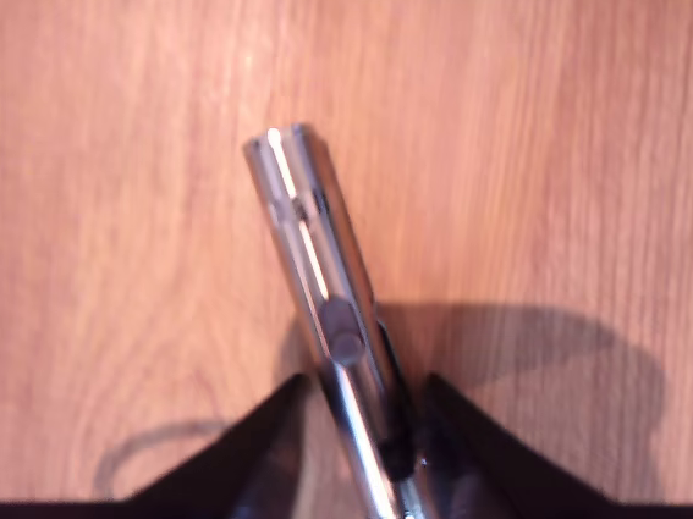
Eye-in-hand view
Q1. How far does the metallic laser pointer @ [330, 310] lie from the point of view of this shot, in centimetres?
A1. Estimated at 12 centimetres.

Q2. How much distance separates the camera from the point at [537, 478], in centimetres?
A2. I'd estimate 8 centimetres.

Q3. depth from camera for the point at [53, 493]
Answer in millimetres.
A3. About 142 millimetres.

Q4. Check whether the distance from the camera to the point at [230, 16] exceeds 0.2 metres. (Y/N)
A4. N

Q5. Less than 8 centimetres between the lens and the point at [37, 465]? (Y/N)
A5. N

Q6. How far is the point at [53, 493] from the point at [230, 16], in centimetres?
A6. Somewhere around 13 centimetres.

